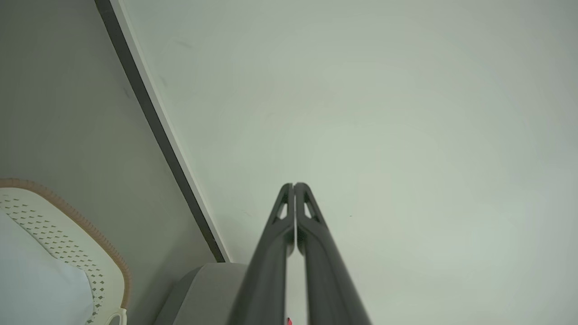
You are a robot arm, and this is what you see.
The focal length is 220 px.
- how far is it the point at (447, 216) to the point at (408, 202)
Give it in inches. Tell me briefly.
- As the crow flies, the point at (447, 216) to the point at (408, 202) is 6.2 inches.
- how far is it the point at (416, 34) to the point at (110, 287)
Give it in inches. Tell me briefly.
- As the crow flies, the point at (416, 34) to the point at (110, 287) is 32.5 inches.
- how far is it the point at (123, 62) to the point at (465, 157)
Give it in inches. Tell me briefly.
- As the crow flies, the point at (123, 62) to the point at (465, 157) is 39.5 inches.
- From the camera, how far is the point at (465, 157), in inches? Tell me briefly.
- From the viewpoint of this photo, the point at (465, 157) is 25.2 inches away.
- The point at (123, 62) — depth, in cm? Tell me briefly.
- The z-distance from the camera to the point at (123, 62) is 57.0 centimeters.
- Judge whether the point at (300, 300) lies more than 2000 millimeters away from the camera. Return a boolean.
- false
